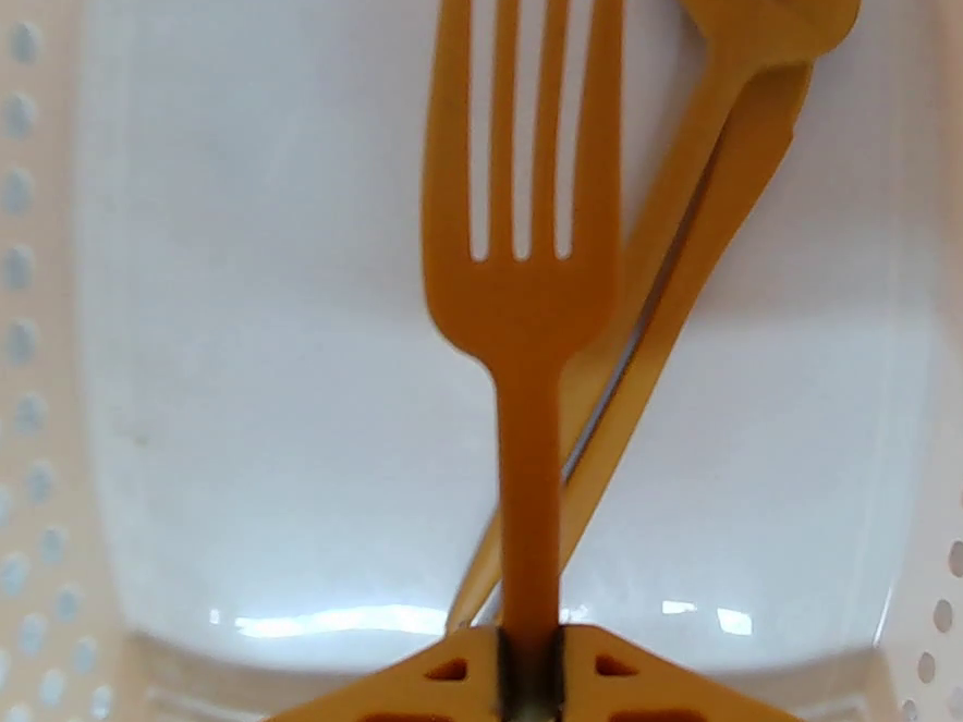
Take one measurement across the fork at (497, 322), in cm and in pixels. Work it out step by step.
True size ≈ 2.0 cm
Endpoints: (435, 321), (605, 324)
Apparent size = √((605 − 435)² + (324 − 321)²) = 170 px
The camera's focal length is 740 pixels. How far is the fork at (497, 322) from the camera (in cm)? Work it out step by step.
Distance from the camera = focal length × true size ÷ apparent size = 740 × 2.0 ÷ 170 = 8.7 cm
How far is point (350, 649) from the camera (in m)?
0.147
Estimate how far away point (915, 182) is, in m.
0.138
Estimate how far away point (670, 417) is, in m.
0.142
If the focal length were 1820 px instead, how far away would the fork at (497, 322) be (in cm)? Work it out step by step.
Distance from the camera = focal length × true size ÷ apparent size = 1820 × 2.0 ÷ 170 = 21.4 cm
